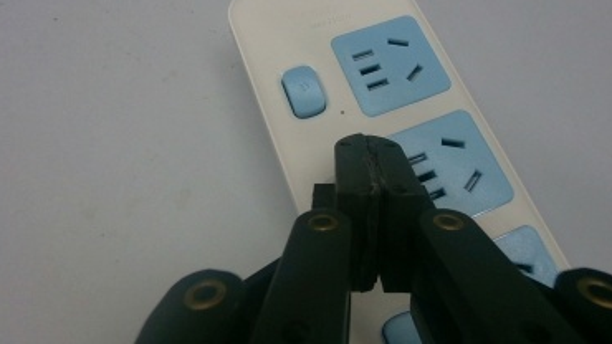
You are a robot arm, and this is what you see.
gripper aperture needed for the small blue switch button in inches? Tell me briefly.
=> The small blue switch button is roughly 0.5 inches across.
